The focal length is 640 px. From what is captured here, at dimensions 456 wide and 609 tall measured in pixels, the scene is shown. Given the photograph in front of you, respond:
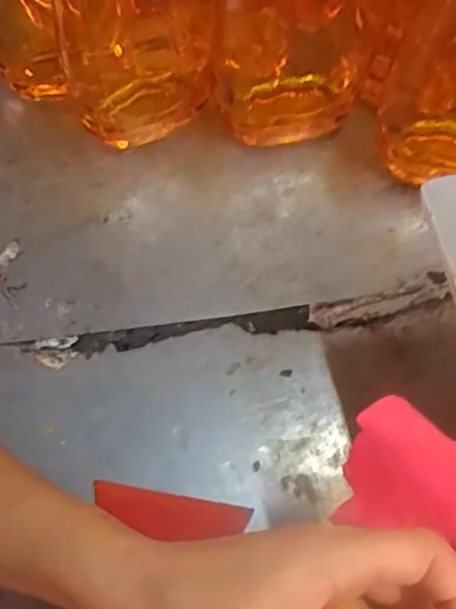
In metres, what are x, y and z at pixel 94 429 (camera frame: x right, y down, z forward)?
(-0.082, 0.077, 0.384)

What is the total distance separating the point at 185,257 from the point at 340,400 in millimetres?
142

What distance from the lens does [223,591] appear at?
0.701ft

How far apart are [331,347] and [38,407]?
191mm

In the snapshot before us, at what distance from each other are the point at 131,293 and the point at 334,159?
7.57 inches

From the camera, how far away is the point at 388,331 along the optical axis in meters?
0.426

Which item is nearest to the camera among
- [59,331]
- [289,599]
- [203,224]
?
[289,599]

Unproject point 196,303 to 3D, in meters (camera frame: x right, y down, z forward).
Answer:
(-0.022, 0.000, 0.431)

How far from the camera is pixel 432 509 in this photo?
0.814 ft

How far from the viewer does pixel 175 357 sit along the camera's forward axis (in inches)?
16.33

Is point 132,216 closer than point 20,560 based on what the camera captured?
No

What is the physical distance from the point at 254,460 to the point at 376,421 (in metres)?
0.115

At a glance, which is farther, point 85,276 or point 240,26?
point 240,26

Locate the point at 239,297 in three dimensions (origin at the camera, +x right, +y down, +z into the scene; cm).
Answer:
(0.8, -0.4, 43.6)

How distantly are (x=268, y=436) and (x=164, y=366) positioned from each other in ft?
0.264

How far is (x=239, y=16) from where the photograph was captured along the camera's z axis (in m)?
0.491

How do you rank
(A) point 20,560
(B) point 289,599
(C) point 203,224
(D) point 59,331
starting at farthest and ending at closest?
(C) point 203,224
(D) point 59,331
(A) point 20,560
(B) point 289,599

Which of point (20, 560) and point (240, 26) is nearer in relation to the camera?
point (20, 560)

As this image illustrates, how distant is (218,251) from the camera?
45.2 cm

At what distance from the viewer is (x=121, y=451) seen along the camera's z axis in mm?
380

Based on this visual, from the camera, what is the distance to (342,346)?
16.64 inches

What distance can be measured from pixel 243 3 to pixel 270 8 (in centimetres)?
2.2

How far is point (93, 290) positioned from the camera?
0.427 meters
